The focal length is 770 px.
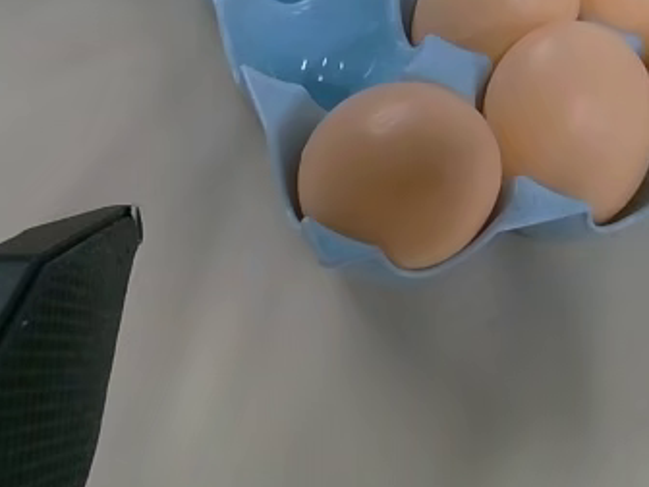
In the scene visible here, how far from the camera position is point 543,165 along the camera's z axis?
0.160 metres

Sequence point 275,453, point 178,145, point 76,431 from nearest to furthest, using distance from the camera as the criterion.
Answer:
point 76,431
point 275,453
point 178,145

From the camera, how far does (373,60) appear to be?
203 millimetres

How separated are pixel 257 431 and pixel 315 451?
1.2 cm

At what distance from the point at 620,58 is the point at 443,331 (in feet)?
0.237

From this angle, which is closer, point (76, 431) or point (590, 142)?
point (76, 431)

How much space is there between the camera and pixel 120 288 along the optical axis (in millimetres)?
98

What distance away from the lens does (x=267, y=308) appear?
17.1 centimetres

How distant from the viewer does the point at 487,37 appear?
18.2cm

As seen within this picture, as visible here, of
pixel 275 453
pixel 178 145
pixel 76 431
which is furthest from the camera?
pixel 178 145

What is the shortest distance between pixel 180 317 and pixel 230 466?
0.036 meters

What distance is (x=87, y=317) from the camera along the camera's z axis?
3.38 inches

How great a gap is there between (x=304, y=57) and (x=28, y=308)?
14.7 cm

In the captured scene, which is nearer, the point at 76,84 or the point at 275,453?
the point at 275,453

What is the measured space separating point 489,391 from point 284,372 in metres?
0.043

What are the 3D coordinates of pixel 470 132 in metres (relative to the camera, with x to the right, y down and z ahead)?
(0.029, -0.022, 0.149)

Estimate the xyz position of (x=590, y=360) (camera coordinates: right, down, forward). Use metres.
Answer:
(0.059, 0.026, 0.167)

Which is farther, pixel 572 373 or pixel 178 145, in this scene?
pixel 178 145

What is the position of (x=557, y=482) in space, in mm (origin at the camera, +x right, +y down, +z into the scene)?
(45, 46, 148)

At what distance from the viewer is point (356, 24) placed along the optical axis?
7.95 inches

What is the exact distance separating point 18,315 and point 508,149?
118 mm

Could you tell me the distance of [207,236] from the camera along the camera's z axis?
0.183m

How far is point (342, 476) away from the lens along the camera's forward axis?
147mm
